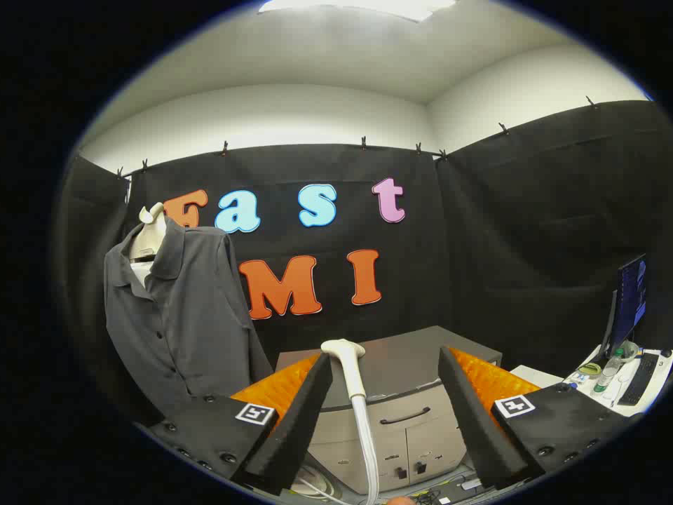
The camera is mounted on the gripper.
Camera-to-surface at [533, 298] range? Round it. Say it as you would aloud.
Answer:
seventy-six centimetres
Would the surface at [217, 125] be farther from the viewpoint than the grey cabinet near [398, 421]?
Answer:
yes
what is distance of the surface at [486, 191] to the camera
Round it. Say it as you would aloud.
Answer:
one hundred two centimetres
Note to self: check how much farther the surface at [334, 112] is from the camera than the surface at [505, 111]. Round it. Say it as you would aloud.
Answer:
sixty-five centimetres
Tell which is farther away: the surface at [482, 153] or the surface at [538, 200].
Answer:
the surface at [482, 153]
What is the distance between the surface at [334, 112] and the grey cabinet near [398, 421], measured point to point? Round it. Say it as you would aloud.
Answer:
two hundred twenty-five centimetres
How far would I have to move to get from the surface at [486, 191] to the surface at [505, 111] in a straight line? Round it. Say it as you would aloud.
Answer:
ninety-one centimetres
Let me check the distance from the surface at [533, 298] to the surface at [482, 153]. Round it. Say it as you would aloud.
Answer:
ninety-six centimetres
